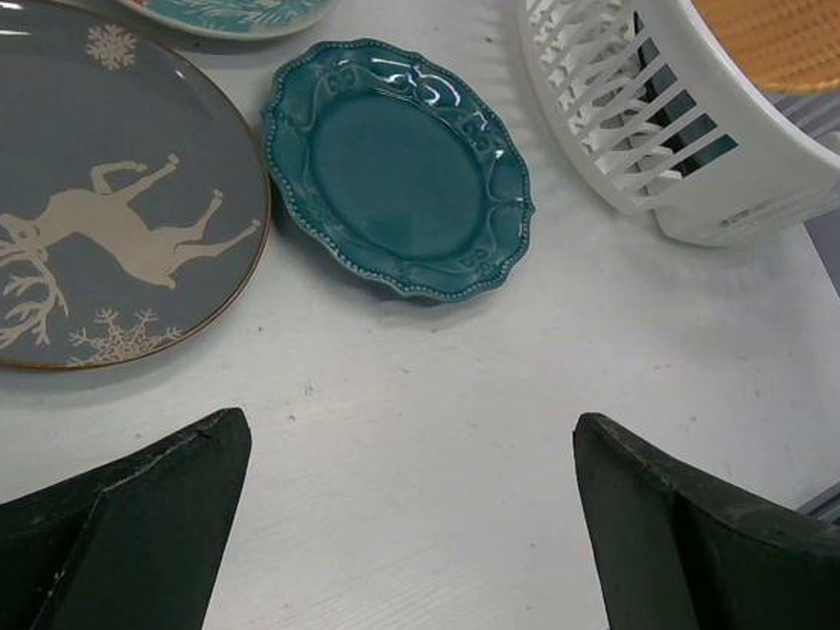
the teal scalloped plate located at (391, 162) physical width:
8 inches
the grey deer plate located at (111, 180) distance to camera:
13 inches
d(the grey deer plate located at (111, 180), the teal scalloped plate located at (391, 162)):
7 inches
viewer distance to the floral plate located at (225, 12):
15 inches
